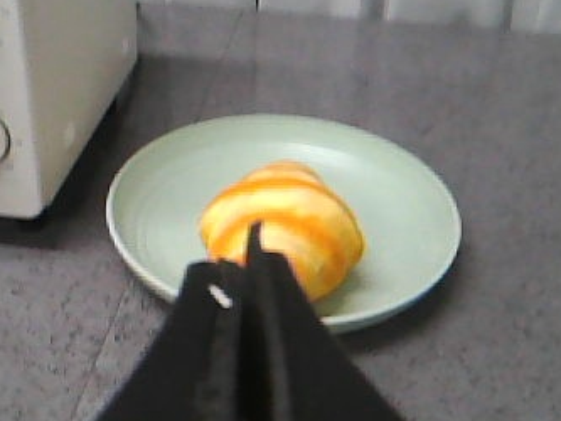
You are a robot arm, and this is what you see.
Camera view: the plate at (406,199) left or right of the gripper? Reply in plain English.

Aligning the TCP with the plate at (406,199) requires a shift to the right.

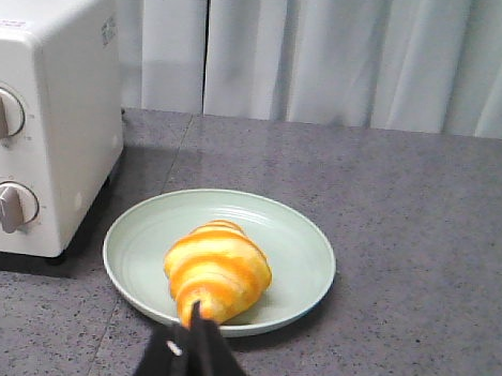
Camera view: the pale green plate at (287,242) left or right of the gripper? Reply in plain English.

Aligning the TCP with the pale green plate at (287,242) requires a shift to the right.

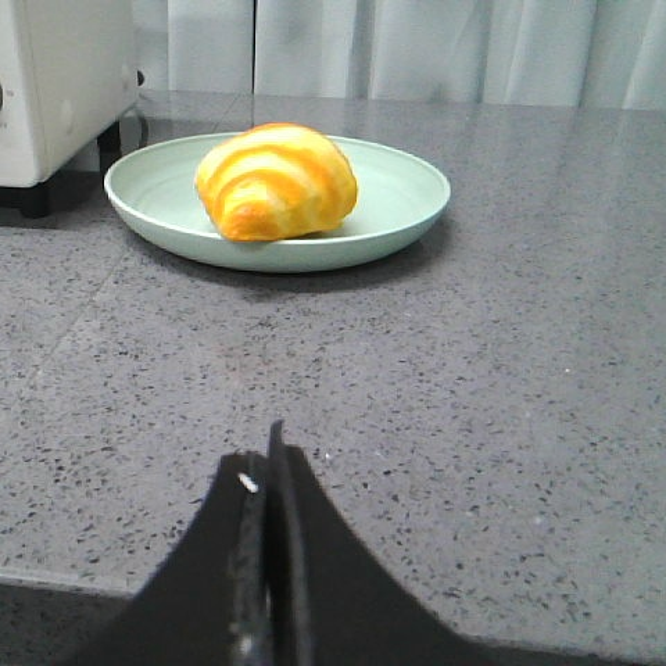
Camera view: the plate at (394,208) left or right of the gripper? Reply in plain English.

Aligning the TCP with the plate at (394,208) requires a shift to the right.

